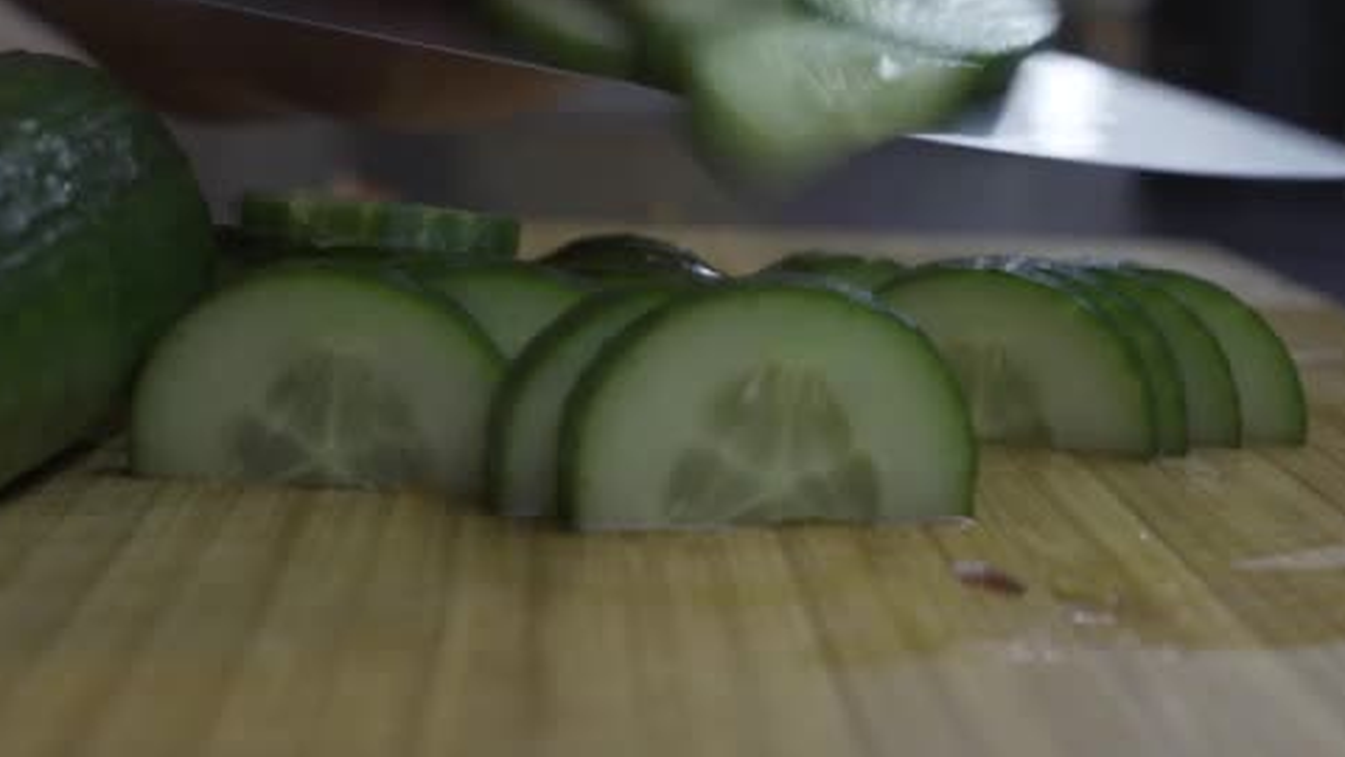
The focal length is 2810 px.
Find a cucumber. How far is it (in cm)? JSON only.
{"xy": [766, 419], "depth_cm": 28.9}
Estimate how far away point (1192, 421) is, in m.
0.327
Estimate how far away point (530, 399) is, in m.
0.292
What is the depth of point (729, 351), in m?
0.284
